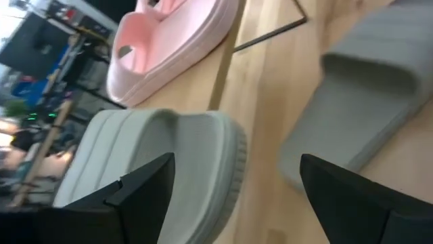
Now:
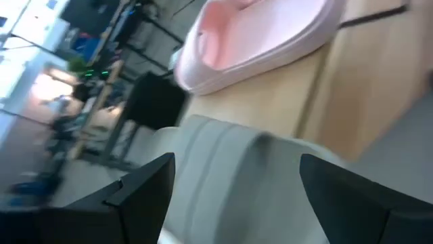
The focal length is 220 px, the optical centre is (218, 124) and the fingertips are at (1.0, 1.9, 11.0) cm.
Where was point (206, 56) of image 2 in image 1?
[135, 68]
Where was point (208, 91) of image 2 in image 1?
[137, 100]
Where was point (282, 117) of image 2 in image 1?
[195, 109]
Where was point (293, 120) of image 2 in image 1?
[205, 107]
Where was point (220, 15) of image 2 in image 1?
[141, 27]
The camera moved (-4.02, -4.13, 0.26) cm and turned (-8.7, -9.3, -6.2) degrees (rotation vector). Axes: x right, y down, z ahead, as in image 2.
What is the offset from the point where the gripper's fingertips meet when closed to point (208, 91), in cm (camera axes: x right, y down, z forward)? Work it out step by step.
Same point in image 1: (137, 100)
Lens distortion: small
With the camera's turn undone = (137, 100) rotated by (8.7, 9.3, 6.2) degrees = (179, 61)
Shift in y = 61 - 91 = -30 px
Pixels from centre = 61 - 124 = -63 px
Depth = (focal length · move down - pixels from centre · move ahead) / shift = (220 · (-4.13) - (-63) · 0.26) / (-30) = (-908.6 - (-16.38)) / (-30) = -892.22 / (-30) = 29.7 cm
Right of the camera = (x - centre x) · depth / focal length = (208 - 218) · 29.7 / 220 = -1.4 cm
Down from the camera = (y - centre y) · depth / focal length = (91 - 124) · 29.7 / 220 = -4.5 cm
Offset = (right, down, depth) - fingertips = (-1.4, -4.5, 29.7) - (1.0, 1.9, 11.0) = (-2.4, -6.4, 18.7) cm
Is that point where the fingertips would close? no
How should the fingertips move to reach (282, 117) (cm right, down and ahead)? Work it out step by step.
Same point in image 1: (195, 109)
Lens distortion: small
With the camera's turn undone = (195, 109) rotated by (8.7, 9.3, 6.2) degrees = (234, 74)
Shift in x = 234 - 282 = -48 px
Pixels from centre = 234 - 218 = 16 px
Depth = (focal length · move right - pixels from centre · move ahead) / shift = (220 · (-4.02) - 16 · 0.26) / (-48) = (-884.4 - 4.16) / (-48) = -888.56 / (-48) = 18.5 cm
Right of the camera = (x - centre x) · depth / focal length = (282 - 218) · 18.5 / 220 = 5.4 cm
Down from the camera = (y - centre y) · depth / focal length = (117 - 124) · 18.5 / 220 = -0.6 cm
Offset = (right, down, depth) - fingertips = (5.4, -0.6, 18.5) - (1.0, 1.9, 11.0) = (4.4, -2.5, 7.5) cm
Is that point where the fingertips would close? no
